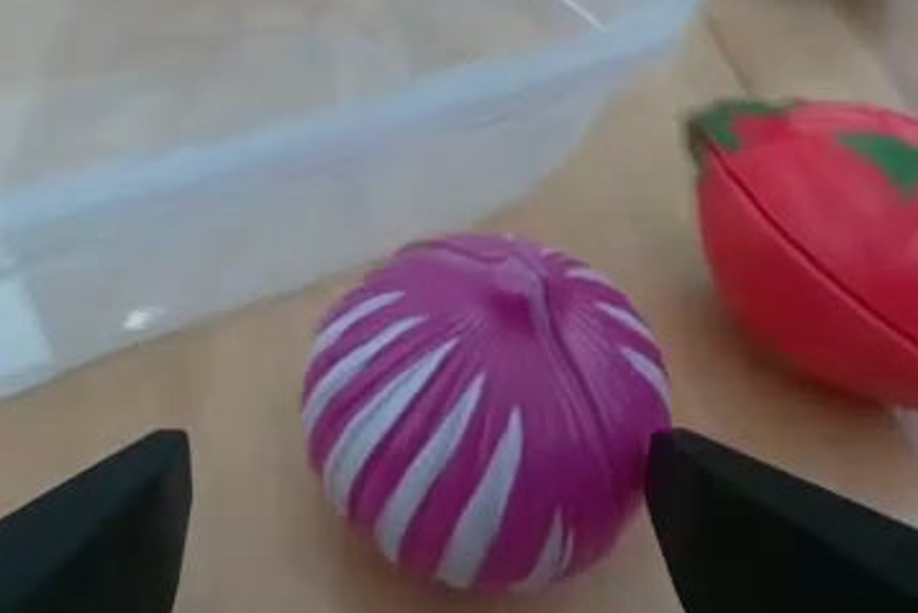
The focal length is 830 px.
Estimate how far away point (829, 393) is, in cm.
16.3
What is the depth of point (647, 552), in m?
0.14
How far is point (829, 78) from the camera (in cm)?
23.9
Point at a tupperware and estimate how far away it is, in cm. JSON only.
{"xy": [16, 106], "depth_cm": 20.0}
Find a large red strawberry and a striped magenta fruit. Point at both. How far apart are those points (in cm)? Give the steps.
Large red strawberry: pixel (888, 260), depth ≈ 13.2 cm
Striped magenta fruit: pixel (483, 383), depth ≈ 10.9 cm
Offset across the image ≈ 7.1 cm
Depth offset = 13.2 - 10.9 = 2.3 cm
Total distance = sqrt(offset across the image^2 + depth offset^2) = sqrt(7.1^2 + 2.3^2) = 7.5 cm
